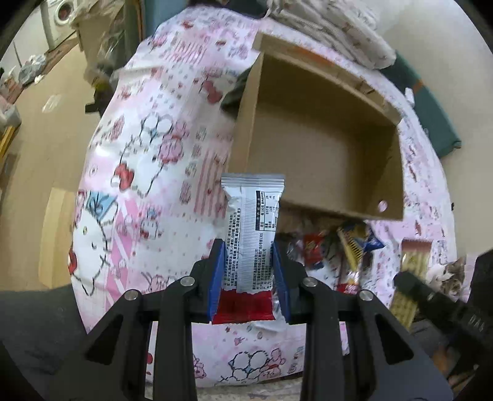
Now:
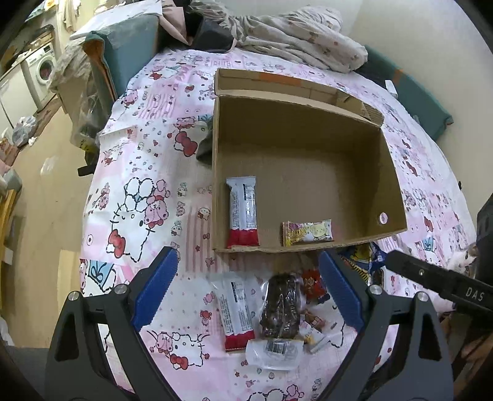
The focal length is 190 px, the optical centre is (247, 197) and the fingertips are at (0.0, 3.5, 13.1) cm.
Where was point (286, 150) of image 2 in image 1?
[307, 120]
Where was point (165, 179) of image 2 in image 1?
[185, 120]
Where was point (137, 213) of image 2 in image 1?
[151, 148]
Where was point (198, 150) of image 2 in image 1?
[223, 100]
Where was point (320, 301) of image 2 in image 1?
[315, 268]
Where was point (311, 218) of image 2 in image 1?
[317, 184]
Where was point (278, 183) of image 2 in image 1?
[295, 145]
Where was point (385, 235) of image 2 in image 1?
[381, 221]
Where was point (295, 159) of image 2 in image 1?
[314, 129]
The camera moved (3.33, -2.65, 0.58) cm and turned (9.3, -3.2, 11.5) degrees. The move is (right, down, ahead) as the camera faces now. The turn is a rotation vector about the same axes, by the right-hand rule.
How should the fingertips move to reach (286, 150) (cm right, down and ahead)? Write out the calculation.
Same point in image 1: (307, 120)
Lens distortion: too large to triangulate
Estimated depth ≈ 32.2 cm
Right of the camera ≈ 6.8 cm
Down from the camera ≈ -8.2 cm
From the fingertips = (right, down, depth) − fingertips = (6.8, -8.2, 32.2) − (0.0, 3.5, 13.1) = (6.8, -11.7, 19.1) cm
Is that point where the fingertips would close? no
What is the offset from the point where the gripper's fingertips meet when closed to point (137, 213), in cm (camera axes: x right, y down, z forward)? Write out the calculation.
Same point in image 1: (151, 148)
Lens distortion: too large to triangulate
Estimated depth ≈ 25.0 cm
Right of the camera ≈ -16.5 cm
Down from the camera ≈ 2.3 cm
From the fingertips = (right, down, depth) − fingertips = (-16.5, 2.3, 25.0) − (0.0, 3.5, 13.1) = (-16.5, -1.2, 11.9) cm
Is that point where the fingertips would close? no
